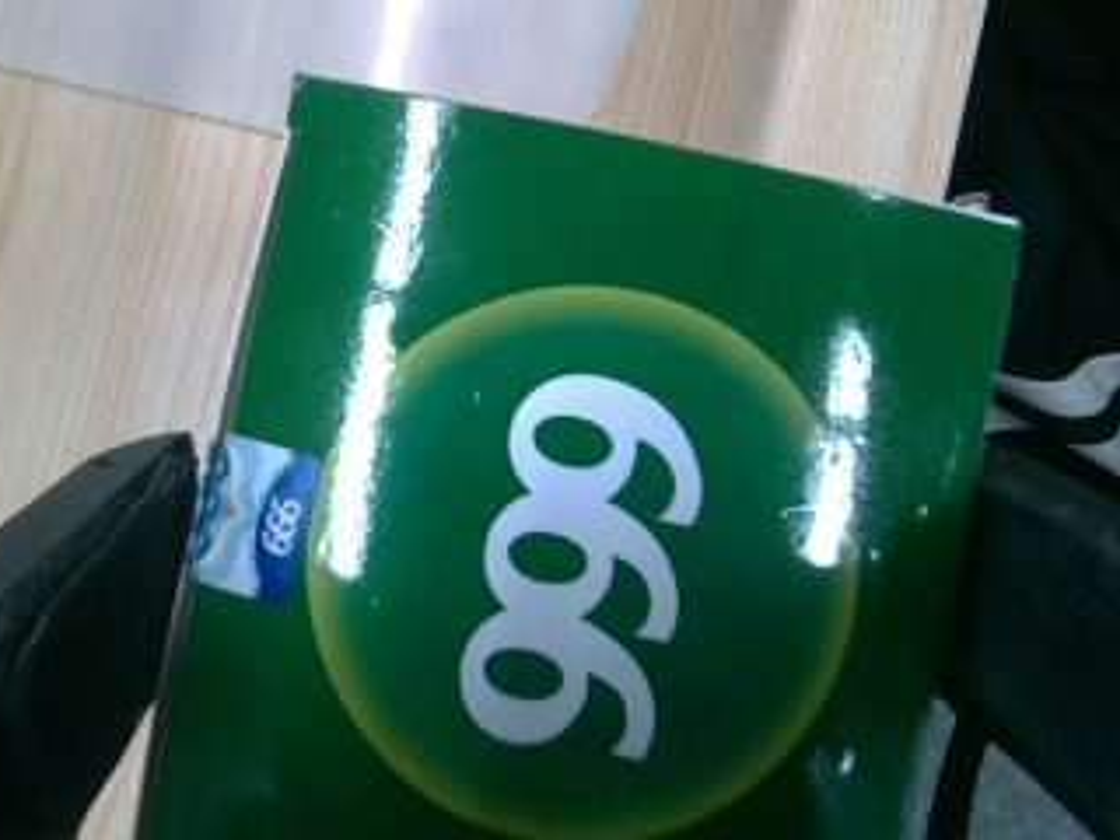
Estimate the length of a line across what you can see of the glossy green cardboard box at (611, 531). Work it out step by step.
Physical size ≈ 7.0 cm
Endpoints: (226, 454), (947, 598)
Size in pixels = √((947 − 226)² + (598 − 454)²) = 735 px
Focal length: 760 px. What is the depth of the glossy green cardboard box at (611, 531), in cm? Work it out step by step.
Depth = focal length × physical size / size in pixels = 760 × 7.0 / 735 = 7.2 cm
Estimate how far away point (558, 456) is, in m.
0.08
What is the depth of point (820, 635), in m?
0.08
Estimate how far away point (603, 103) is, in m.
0.15
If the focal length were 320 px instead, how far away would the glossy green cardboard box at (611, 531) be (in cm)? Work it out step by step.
Depth = focal length × physical size / size in pixels = 320 × 7.0 / 735 = 3.0 cm
